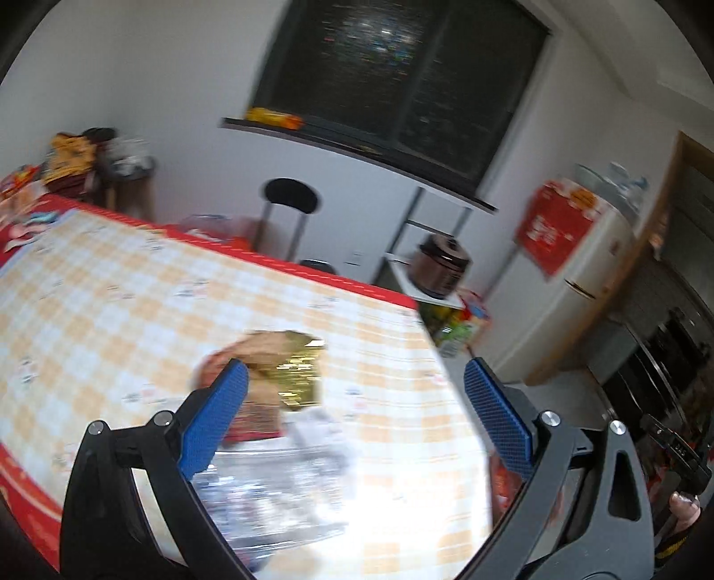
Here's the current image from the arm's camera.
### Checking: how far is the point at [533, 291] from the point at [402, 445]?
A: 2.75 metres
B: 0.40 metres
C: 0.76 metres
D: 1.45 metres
D

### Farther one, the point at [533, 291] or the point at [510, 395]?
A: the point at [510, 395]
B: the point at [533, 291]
B

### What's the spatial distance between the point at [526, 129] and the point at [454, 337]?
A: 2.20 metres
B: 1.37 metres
B

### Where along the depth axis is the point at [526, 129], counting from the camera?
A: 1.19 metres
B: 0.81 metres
A

